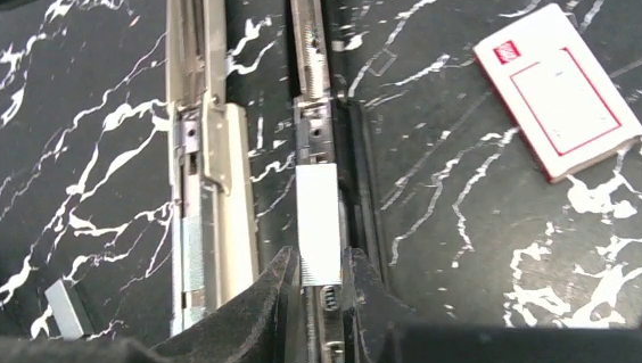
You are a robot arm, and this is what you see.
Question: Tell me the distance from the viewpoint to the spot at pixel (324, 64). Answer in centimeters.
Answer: I'd say 22.6 cm.

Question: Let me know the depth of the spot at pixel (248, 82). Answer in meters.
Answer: About 0.269 m from the camera.

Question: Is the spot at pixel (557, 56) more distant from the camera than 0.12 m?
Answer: Yes.

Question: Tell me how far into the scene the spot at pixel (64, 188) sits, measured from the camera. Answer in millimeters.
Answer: It's roughly 297 mm from the lens.

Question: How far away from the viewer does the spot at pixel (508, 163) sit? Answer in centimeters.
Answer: Maybe 20.9 cm.

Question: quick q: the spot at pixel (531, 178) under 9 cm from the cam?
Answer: No.

